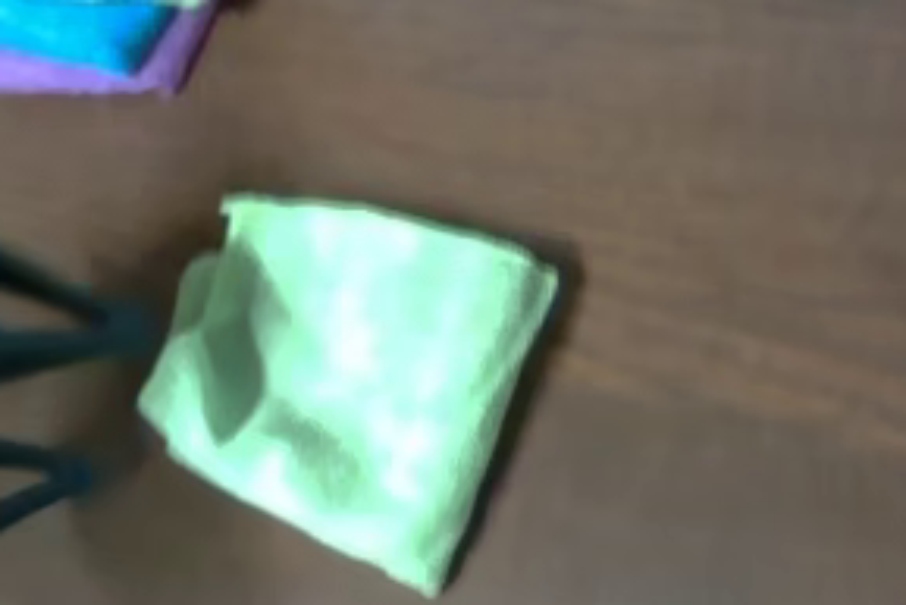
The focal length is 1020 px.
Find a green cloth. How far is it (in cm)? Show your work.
Pixel: (362, 315)
Edges: (281, 515), (397, 214)
Size in the image = √((397 − 281)² + (515 − 214)²) = 323 px
True size ≈ 12.9 cm
Depth = focal length × true size ÷ size in the image = 1020 × 12.9 ÷ 323 = 40.7 cm
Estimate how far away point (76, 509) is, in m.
0.468
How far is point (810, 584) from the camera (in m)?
0.355
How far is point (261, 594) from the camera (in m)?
0.421
